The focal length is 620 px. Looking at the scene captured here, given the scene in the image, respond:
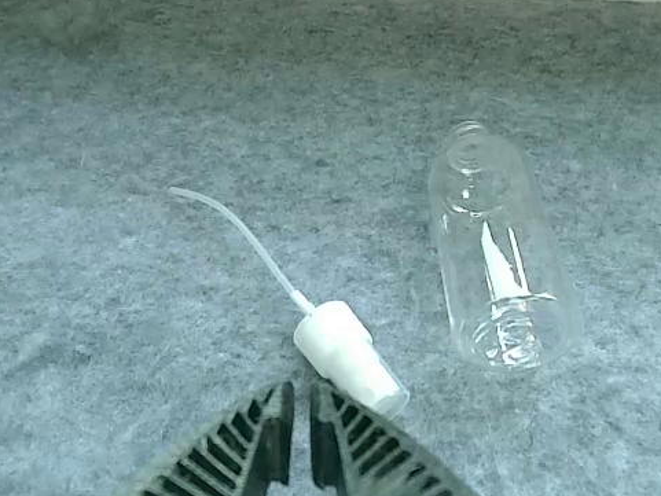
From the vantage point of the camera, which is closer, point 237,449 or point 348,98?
point 237,449

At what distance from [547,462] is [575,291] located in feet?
0.239

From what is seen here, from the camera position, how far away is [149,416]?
207 millimetres

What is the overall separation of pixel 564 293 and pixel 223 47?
0.795ft

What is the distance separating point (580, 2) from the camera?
38.4 cm

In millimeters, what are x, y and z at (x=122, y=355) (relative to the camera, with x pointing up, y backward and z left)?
(-39, -225, 75)

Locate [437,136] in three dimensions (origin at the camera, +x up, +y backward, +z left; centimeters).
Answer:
(5.4, -30.6, -5.3)

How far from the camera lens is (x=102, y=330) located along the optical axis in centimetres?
23.3

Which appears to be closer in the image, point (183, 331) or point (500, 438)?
point (500, 438)

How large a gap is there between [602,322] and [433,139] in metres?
0.123

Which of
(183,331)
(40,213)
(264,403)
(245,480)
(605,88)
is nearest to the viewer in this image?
(245,480)

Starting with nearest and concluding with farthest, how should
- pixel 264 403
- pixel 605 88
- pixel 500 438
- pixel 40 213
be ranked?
pixel 264 403 → pixel 500 438 → pixel 40 213 → pixel 605 88

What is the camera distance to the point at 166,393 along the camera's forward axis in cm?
21.3

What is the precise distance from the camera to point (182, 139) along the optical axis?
1.020 ft

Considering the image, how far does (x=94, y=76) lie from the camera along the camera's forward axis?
353mm

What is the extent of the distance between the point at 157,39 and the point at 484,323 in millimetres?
267

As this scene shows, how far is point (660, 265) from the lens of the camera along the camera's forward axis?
0.802 feet

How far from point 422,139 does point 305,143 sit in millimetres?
57

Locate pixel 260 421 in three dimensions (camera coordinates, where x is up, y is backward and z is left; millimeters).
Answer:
(-32, -113, 13)

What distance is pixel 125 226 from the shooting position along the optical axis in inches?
10.67

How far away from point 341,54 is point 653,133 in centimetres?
17.0

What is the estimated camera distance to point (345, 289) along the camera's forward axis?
24.2cm

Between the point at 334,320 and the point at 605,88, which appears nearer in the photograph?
the point at 334,320
